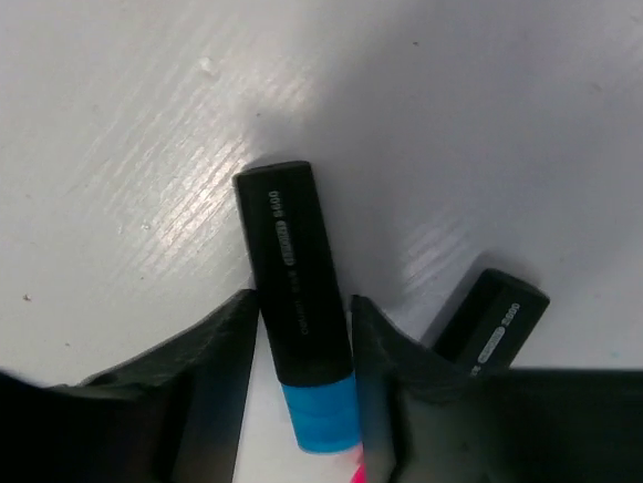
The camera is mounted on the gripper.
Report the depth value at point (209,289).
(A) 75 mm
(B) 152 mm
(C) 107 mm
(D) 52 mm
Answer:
B
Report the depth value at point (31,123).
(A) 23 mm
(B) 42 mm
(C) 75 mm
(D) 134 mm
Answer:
D
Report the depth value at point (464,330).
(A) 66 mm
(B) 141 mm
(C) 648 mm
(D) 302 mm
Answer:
B
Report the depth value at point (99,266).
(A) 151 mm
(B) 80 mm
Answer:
A
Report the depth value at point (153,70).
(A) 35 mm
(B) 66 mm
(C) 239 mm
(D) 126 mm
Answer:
D
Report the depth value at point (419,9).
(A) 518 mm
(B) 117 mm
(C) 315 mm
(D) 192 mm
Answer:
B
